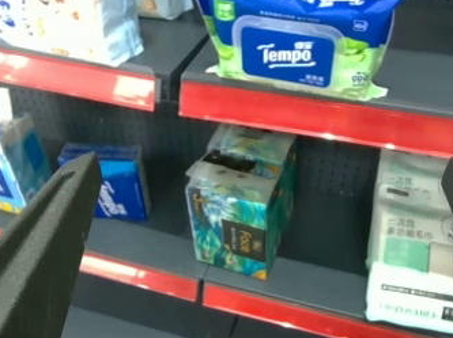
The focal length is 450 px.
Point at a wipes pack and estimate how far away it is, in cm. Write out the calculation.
Location: (298, 33)
Edges: (208, 30), (387, 46)
Span in the image = sqrt((387 - 208)**2 + (46 - 30)**2) = 180 px
Real span ~ 18.2 cm
Distance from the camera = focal length * real span / span in the image = 450 * 18.2 / 180 = 45.5 cm
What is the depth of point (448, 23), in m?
0.62
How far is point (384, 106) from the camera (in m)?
0.47
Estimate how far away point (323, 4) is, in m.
0.42
